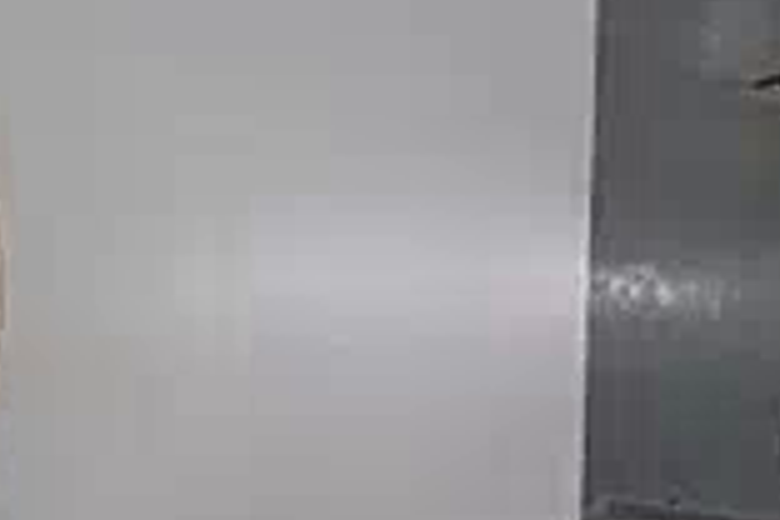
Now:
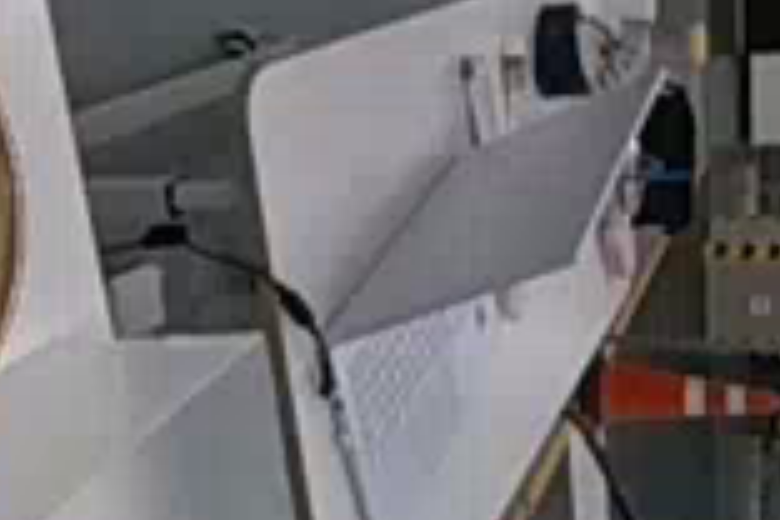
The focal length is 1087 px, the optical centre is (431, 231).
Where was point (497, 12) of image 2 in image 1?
out of view
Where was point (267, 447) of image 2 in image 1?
out of view
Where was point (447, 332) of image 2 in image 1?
out of view
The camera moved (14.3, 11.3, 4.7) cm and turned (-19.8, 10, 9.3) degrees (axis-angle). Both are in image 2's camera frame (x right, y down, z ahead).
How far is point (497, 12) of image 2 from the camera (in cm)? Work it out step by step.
Same point in image 1: out of view, so can't triangulate
Depth by eye ≈ 125.1 cm
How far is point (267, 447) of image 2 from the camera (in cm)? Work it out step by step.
Same point in image 1: out of view, so can't triangulate
Depth by eye ≈ 40.5 cm
